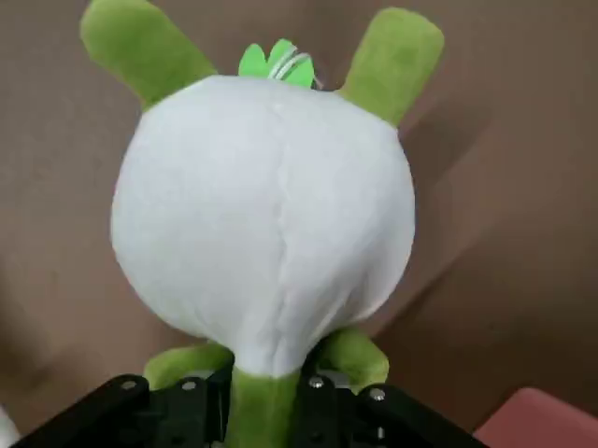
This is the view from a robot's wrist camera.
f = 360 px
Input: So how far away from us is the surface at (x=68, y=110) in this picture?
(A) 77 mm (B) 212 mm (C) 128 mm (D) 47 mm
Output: (B) 212 mm
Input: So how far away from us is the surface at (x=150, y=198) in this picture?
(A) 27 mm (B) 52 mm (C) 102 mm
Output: (C) 102 mm
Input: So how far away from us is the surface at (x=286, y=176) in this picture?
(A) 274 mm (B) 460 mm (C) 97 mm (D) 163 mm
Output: (C) 97 mm
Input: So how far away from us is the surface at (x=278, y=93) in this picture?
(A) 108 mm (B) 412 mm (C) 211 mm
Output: (A) 108 mm
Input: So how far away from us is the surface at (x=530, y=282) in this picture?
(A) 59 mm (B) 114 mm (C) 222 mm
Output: (C) 222 mm
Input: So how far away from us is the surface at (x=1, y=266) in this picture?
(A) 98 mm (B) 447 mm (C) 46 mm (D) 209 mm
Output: (D) 209 mm
